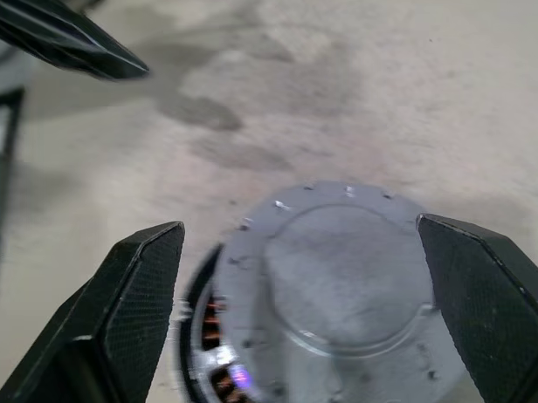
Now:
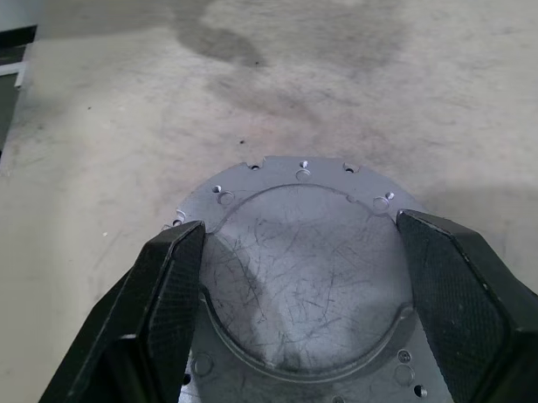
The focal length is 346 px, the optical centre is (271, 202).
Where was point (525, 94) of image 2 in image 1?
[476, 129]
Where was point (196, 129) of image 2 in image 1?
[188, 194]
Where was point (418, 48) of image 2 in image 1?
[378, 96]
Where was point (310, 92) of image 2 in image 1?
[288, 147]
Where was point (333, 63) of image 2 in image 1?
[305, 118]
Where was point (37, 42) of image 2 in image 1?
[26, 124]
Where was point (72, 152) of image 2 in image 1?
[72, 230]
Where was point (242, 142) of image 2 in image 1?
[232, 203]
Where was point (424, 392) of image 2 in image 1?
moved
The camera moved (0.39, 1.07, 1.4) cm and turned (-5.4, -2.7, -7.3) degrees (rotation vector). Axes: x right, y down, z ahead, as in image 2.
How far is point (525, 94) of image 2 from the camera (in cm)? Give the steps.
In image 1: (476, 129)
Lens distortion: small
Corrected for the turn = (476, 129) rotated by (5.4, 2.7, 7.3) degrees = (514, 121)
Parallax in y = 121 - 94 = 27 px
Pixels from centre = 121 - 202 = -81 px
Depth = (focal length × move down - pixels from centre × move ahead) / parallax = (346 × 1.07 - (-81) × 1.4) / 27 = (370.22 - (-113.4)) / 27 = 483.62 / 27 = 17.9 cm
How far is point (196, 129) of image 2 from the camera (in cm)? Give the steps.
In image 1: (188, 194)
Lens distortion: small
Corrected for the turn = (188, 194) rotated by (5.4, 2.7, 7.3) degrees = (208, 152)
Parallax in y = 152 - 129 = 23 px
Pixels from centre = 152 - 202 = -50 px
Depth = (focal length × move down - pixels from centre × move ahead) / parallax = (346 × 1.07 - (-50) × 1.4) / 23 = (370.22 - (-70)) / 23 = 440.22 / 23 = 19.1 cm
